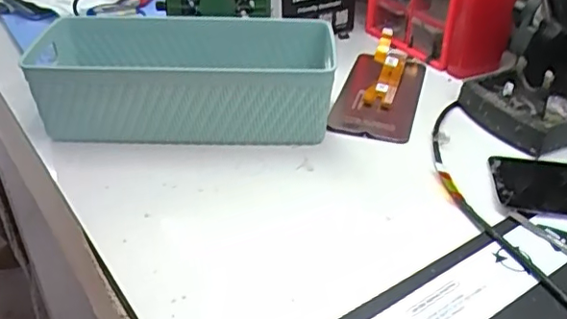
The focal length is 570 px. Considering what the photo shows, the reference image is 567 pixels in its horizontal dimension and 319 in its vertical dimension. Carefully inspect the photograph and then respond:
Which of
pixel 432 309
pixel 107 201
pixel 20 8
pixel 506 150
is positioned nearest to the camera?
pixel 432 309

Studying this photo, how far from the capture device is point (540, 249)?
365 mm

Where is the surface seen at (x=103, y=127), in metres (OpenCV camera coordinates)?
(-0.153, -0.027, 0.483)

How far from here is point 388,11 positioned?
631 mm

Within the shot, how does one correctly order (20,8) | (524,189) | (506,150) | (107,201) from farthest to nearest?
1. (20,8)
2. (524,189)
3. (506,150)
4. (107,201)

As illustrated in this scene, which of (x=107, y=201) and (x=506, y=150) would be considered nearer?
(x=107, y=201)

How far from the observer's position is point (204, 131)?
0.464 m

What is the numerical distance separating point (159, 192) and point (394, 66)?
10.85 inches

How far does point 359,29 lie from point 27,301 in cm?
108.8

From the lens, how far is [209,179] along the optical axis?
42.5cm

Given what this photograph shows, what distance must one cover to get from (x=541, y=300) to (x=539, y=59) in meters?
0.227

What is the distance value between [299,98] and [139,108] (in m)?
0.132

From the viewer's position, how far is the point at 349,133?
0.478 metres

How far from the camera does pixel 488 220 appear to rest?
1.275ft

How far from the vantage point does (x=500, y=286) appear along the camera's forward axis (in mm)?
339

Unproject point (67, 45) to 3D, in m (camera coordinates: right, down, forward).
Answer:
(-0.188, -0.099, 0.496)

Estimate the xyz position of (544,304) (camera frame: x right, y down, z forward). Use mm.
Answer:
(151, 84, 330)

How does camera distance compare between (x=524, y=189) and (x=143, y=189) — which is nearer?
(x=143, y=189)

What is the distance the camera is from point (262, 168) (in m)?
0.455

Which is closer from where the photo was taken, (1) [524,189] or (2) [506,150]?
(2) [506,150]

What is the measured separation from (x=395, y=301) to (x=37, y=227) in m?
0.789

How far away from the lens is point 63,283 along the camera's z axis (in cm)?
109.3

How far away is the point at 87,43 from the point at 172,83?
10.3 cm
